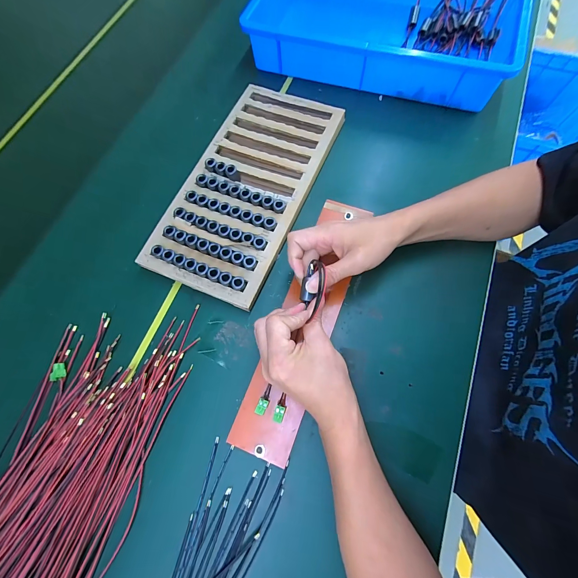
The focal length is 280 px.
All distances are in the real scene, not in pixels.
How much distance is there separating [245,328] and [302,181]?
0.736 feet

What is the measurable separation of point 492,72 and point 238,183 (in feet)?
1.28

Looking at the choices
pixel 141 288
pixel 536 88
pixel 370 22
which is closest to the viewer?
pixel 141 288

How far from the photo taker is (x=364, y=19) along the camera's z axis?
554mm

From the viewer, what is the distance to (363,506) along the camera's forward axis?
0.808 ft

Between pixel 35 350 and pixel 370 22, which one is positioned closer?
pixel 35 350

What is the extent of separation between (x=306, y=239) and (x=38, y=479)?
1.278ft

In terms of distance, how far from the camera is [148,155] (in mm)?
474

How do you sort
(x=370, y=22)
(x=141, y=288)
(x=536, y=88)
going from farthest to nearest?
1. (x=536, y=88)
2. (x=370, y=22)
3. (x=141, y=288)

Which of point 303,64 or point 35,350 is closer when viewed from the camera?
point 35,350

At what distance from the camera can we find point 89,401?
33.6 cm

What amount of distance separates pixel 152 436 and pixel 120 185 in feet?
1.25

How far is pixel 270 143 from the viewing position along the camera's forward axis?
0.44 meters

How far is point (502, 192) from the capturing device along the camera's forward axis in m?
0.33

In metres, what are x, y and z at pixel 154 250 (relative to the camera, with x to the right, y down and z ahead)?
(-0.180, -0.052, 0.377)

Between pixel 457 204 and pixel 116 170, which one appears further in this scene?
pixel 116 170

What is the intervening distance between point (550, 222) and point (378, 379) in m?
0.28

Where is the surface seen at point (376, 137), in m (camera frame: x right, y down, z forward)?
(0.146, -0.254, 0.470)

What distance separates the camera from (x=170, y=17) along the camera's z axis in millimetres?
527

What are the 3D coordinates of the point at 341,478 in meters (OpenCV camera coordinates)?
(0.048, 0.172, 0.256)

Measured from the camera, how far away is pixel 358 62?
17.18 inches

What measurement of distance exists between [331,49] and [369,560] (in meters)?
0.62

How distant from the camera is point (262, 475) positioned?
12.20 inches
